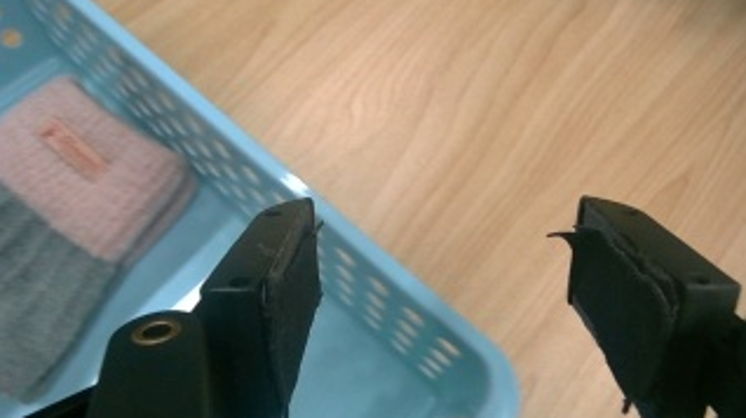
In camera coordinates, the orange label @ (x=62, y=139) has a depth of 21.3 cm.
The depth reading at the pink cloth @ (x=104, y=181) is 21.3 cm.
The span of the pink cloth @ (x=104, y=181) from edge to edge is 5.2 cm.
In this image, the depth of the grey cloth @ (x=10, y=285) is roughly 20.3 cm.
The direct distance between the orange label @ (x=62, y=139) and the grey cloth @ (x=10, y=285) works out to 6.3 cm.
